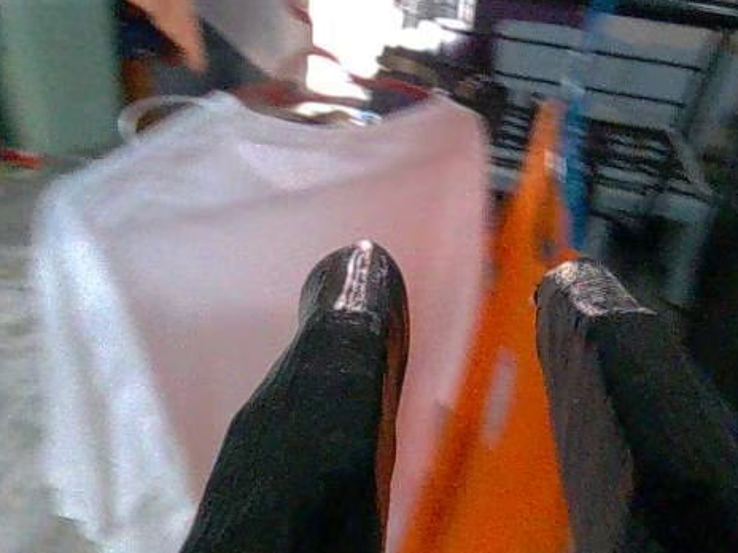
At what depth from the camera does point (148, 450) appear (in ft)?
1.552

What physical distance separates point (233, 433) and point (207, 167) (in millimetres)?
412

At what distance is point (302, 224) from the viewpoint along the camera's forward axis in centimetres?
51.2

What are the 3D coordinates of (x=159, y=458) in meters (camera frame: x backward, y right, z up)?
(-0.475, -0.148, -0.130)

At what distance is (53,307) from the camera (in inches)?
16.98

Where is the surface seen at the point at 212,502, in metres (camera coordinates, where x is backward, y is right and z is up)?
(-0.070, -0.016, -0.024)

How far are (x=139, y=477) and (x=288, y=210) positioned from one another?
0.223m

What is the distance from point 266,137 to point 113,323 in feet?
0.541

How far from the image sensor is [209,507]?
0.070 metres

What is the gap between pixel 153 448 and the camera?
0.473 metres

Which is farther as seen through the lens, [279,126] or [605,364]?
[279,126]

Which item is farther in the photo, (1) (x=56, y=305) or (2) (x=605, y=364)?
(1) (x=56, y=305)

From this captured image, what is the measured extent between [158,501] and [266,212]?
0.228m

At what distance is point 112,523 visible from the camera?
0.503 metres

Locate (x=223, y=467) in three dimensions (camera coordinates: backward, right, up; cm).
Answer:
(-6.7, -1.5, -1.9)

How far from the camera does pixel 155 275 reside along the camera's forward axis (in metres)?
0.449

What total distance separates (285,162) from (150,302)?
0.459ft

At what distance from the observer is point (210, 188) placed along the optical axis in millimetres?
463

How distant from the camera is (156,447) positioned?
0.472m

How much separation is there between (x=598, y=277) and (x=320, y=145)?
42.7 centimetres
